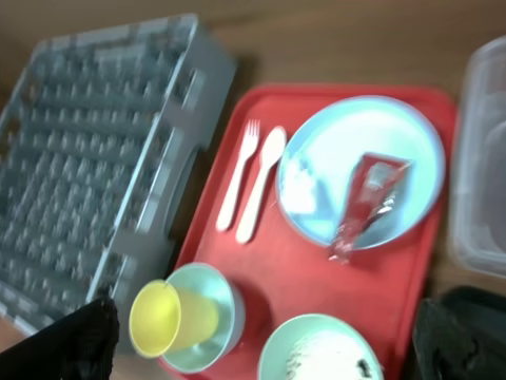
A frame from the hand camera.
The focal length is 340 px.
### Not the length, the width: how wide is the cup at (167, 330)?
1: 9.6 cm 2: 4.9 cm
1

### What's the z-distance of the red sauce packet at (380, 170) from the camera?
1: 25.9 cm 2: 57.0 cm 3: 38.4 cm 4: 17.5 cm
3

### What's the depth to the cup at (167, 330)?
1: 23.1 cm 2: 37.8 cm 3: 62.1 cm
2

